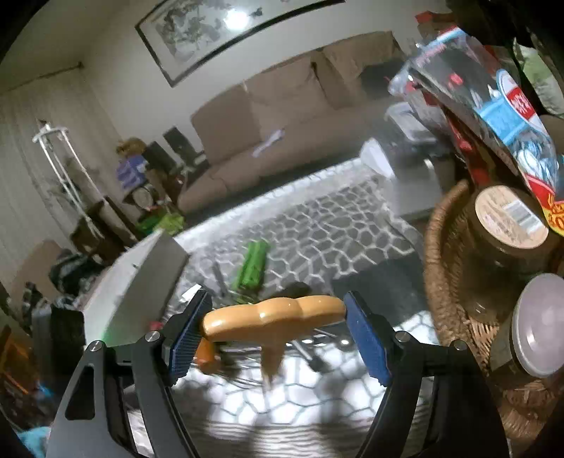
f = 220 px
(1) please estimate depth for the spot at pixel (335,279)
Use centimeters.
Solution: 28.6 cm
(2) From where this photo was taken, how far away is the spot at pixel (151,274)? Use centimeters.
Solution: 41.5 cm
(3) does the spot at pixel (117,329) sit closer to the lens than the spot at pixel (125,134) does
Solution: yep
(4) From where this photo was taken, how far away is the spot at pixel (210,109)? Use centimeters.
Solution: 145.8 cm
